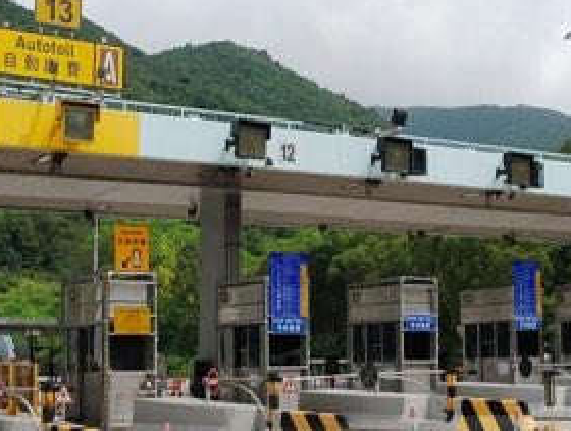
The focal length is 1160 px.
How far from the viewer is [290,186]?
106 feet

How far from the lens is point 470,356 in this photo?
38.0 metres

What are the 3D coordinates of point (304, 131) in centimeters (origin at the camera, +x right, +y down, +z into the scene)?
(48, -207, 2866)

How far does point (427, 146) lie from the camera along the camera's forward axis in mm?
32891

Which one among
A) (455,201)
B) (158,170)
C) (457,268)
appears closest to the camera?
(158,170)

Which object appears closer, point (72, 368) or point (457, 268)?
point (72, 368)

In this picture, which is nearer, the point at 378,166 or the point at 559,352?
the point at 378,166

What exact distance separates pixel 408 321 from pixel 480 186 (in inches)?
166

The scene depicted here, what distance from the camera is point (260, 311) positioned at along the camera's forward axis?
2819cm

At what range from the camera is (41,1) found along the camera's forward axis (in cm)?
2670

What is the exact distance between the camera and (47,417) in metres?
25.3

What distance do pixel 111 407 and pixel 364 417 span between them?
21.2ft

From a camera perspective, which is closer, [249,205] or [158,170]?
[158,170]

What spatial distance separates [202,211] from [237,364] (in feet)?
15.4

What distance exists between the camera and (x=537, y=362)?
119 feet

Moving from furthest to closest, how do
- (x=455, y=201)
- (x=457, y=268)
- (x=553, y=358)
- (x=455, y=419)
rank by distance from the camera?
(x=457, y=268) > (x=553, y=358) > (x=455, y=201) > (x=455, y=419)

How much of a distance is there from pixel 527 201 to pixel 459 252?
1667 inches

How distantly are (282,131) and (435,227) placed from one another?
16242 millimetres

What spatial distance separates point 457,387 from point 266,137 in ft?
24.5

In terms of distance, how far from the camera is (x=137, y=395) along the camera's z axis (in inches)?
1076

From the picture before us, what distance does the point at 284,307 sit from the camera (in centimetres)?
2805

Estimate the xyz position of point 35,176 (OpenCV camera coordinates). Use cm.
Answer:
(-650, -102, 3052)

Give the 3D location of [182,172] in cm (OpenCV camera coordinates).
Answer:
(-260, -109, 2952)
